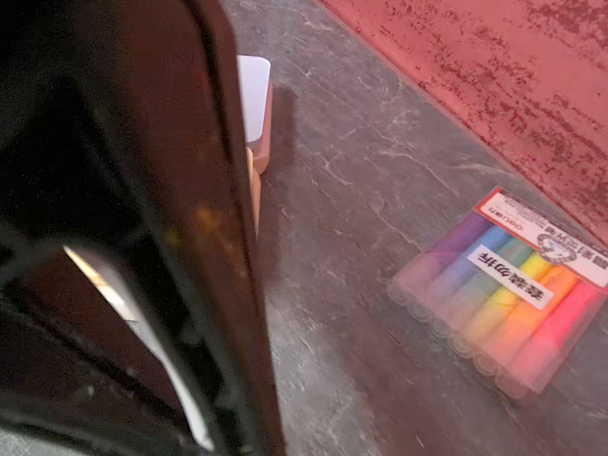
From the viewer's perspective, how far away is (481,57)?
45.2 centimetres

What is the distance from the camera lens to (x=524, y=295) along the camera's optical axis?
0.290 m

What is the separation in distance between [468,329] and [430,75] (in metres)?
0.325

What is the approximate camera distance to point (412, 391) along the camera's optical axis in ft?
0.813

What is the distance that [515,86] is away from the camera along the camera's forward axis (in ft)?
1.408

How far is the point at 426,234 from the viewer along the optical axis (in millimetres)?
339

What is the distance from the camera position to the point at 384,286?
0.971 feet

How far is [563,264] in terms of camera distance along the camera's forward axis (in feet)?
1.029

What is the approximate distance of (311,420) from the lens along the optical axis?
0.224m

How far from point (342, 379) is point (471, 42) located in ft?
1.159

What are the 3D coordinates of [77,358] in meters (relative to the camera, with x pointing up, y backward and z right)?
(-0.022, -0.067, -0.041)

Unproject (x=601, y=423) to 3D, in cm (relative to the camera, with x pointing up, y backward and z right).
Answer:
(-10.4, -25.8, 16.2)

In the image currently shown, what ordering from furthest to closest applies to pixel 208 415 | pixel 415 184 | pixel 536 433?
pixel 415 184 → pixel 536 433 → pixel 208 415

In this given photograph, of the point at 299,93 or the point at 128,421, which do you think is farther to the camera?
the point at 299,93

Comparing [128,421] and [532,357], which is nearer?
[128,421]

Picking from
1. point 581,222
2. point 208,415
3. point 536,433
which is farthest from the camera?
point 581,222

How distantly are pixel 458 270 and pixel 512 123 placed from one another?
0.204 metres

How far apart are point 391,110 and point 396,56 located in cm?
13.6

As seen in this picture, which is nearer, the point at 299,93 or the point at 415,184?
the point at 415,184

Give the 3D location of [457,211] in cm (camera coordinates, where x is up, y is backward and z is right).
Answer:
(0.9, -36.1, 11.6)

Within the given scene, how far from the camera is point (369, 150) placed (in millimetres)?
397

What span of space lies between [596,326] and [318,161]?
0.222m

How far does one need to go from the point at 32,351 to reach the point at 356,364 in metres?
0.213
